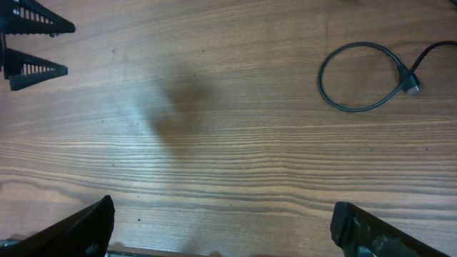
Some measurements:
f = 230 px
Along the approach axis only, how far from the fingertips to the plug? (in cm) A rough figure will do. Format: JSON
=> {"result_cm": 28}
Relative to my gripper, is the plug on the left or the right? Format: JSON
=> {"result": "right"}
